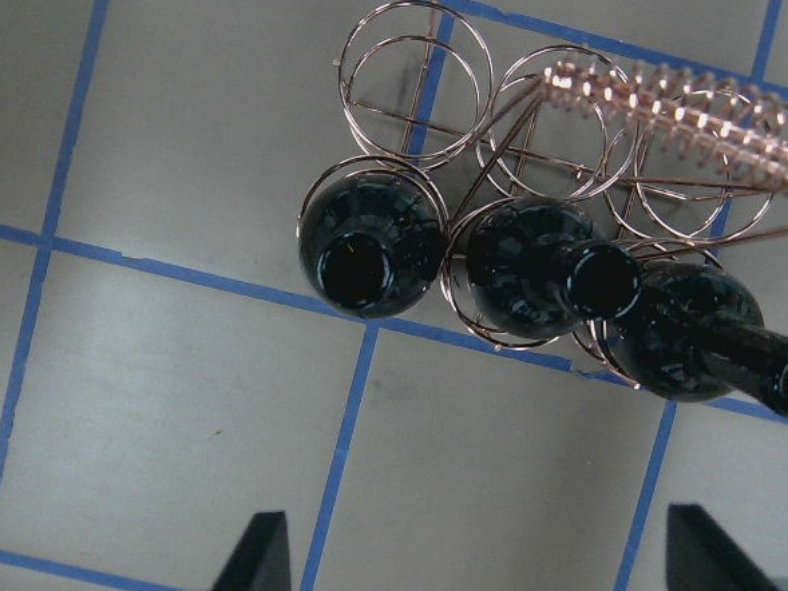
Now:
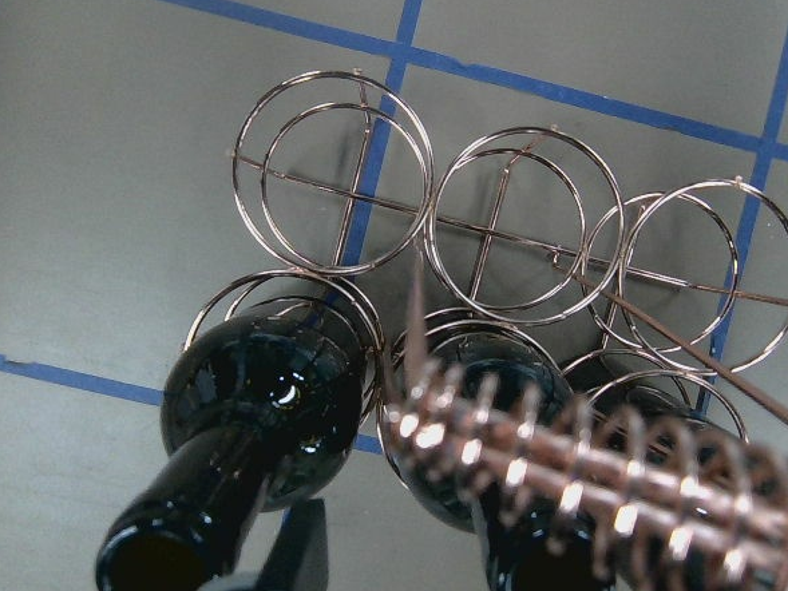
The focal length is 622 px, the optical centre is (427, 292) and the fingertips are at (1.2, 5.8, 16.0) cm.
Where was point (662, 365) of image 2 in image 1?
[670, 241]
